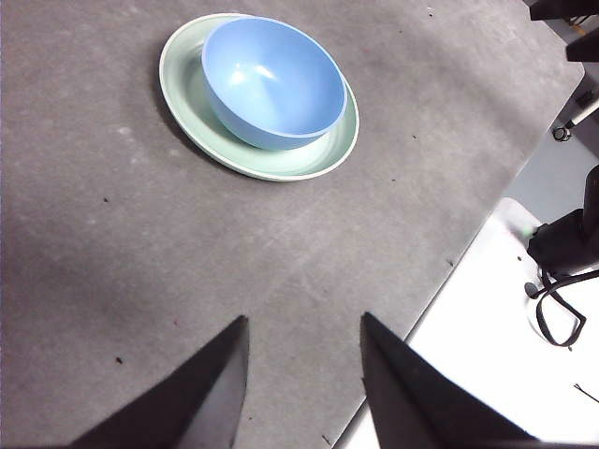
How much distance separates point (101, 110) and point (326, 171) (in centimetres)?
20.3

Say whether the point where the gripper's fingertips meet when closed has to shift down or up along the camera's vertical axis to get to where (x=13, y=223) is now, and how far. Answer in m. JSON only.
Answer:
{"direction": "up", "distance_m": 0.031}

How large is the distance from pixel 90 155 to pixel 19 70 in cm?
9.7

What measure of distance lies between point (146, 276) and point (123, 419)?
0.848 feet

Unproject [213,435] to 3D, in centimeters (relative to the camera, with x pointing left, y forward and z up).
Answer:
(1.9, 9.0, -4.4)

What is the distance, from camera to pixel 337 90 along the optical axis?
422 mm

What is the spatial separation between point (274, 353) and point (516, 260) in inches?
12.14

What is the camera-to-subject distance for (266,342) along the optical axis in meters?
0.331

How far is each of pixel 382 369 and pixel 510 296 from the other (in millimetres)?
414

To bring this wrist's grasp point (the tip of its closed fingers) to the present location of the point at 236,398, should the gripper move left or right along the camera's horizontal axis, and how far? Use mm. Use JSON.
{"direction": "left", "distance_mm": 18}

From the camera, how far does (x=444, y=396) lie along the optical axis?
0.078 metres

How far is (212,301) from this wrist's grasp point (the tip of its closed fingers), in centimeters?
22.0

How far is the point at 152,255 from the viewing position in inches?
12.79

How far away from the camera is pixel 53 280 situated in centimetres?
29.2

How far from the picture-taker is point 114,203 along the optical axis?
0.331 meters

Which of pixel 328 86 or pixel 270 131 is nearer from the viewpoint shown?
pixel 270 131

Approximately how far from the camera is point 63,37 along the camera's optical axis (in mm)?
381

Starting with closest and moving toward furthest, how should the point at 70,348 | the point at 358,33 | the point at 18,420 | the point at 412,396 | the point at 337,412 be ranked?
the point at 412,396 < the point at 18,420 < the point at 70,348 < the point at 337,412 < the point at 358,33

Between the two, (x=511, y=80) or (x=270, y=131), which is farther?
(x=511, y=80)

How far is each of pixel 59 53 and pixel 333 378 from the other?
0.362 metres

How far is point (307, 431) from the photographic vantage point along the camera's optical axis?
0.314m

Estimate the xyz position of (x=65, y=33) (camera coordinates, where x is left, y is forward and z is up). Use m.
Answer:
(0.217, 0.384, 0.173)

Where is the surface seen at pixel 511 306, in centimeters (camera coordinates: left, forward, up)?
(-21.5, 44.9, -8.6)

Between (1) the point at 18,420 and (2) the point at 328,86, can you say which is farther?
(2) the point at 328,86

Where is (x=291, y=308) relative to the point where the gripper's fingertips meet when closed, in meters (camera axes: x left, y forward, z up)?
(0.013, 0.229, -0.039)

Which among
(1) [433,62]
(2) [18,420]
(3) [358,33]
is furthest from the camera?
(1) [433,62]

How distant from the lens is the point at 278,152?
41.7 cm
